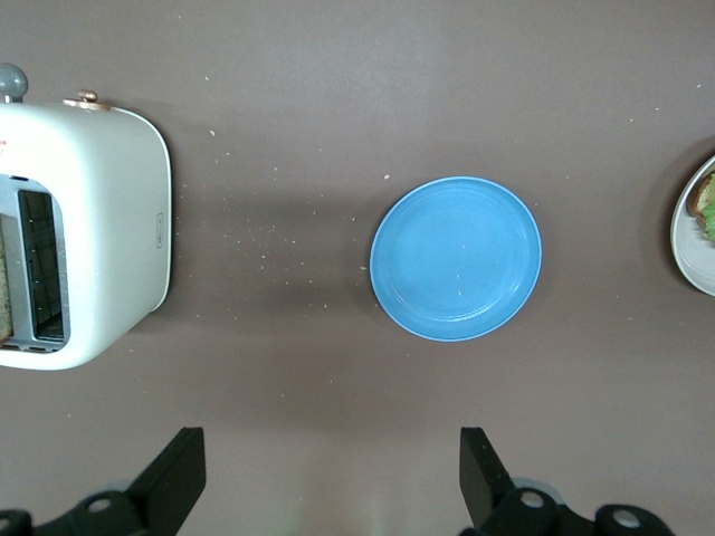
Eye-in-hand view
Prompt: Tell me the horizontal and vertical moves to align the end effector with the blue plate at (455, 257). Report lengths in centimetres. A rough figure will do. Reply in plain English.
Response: Pointing the fingers straight at the blue plate calls for a shift of 12 cm to the right and 5 cm up.

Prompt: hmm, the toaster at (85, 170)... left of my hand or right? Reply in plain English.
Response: The toaster is positioned to the gripper's left.

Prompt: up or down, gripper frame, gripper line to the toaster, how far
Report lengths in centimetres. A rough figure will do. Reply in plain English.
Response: In the tool frame, the up-or-down offset from the tool line to the toaster is 13 cm up.

